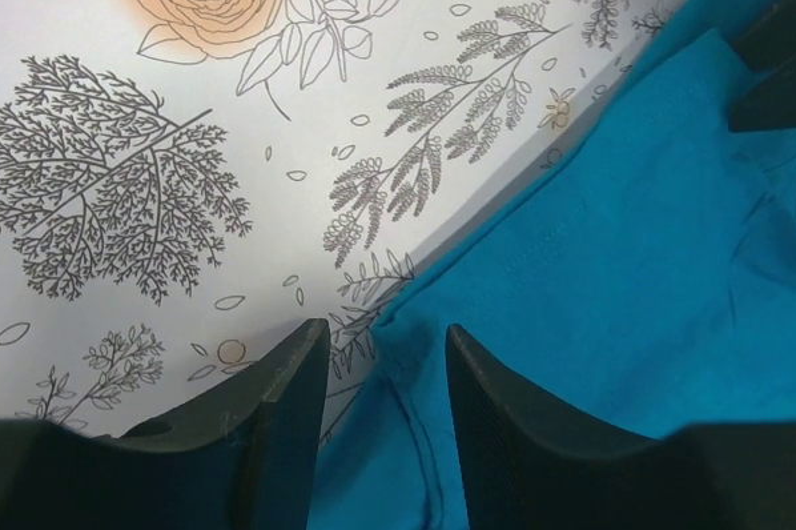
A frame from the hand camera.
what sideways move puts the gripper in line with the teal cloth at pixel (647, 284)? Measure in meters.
That's 0.097 m right.
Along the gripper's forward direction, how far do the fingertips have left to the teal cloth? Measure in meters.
0.038 m forward.
